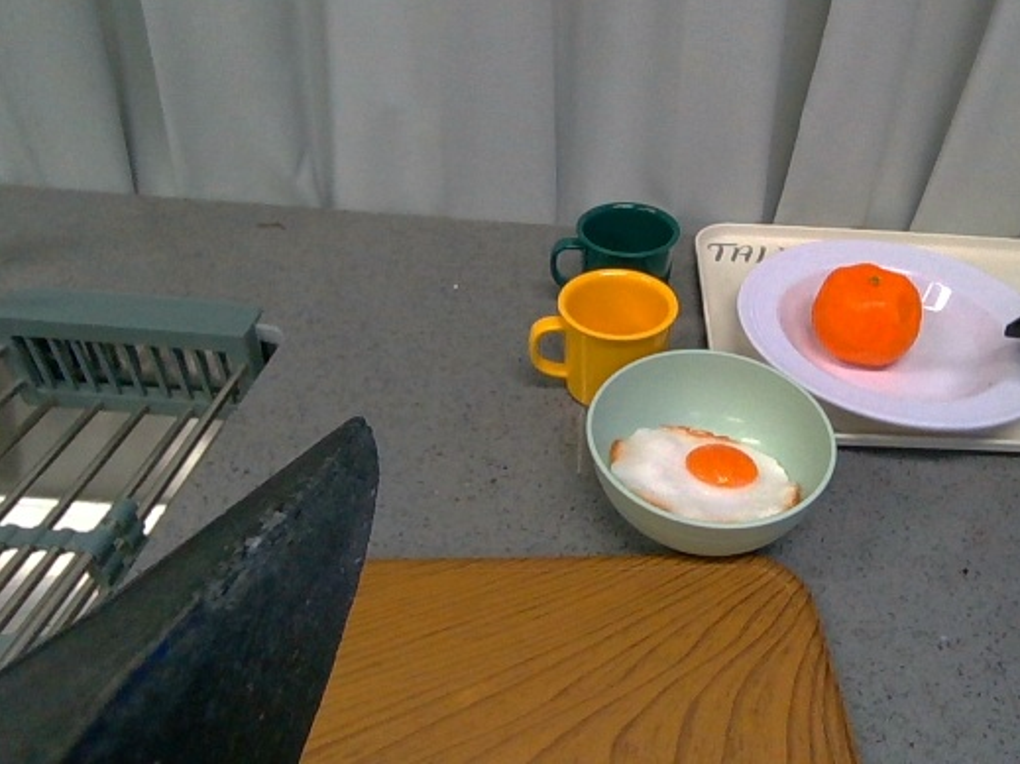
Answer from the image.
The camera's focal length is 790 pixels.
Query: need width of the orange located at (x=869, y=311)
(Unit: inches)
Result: 2.8 in
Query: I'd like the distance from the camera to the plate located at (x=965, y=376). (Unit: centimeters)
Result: 56.2 cm
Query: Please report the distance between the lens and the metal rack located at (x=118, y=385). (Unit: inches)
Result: 23.6 in
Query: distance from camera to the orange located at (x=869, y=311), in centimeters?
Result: 52.9 cm
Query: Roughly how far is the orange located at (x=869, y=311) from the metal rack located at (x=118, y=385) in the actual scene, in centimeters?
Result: 56.3 cm
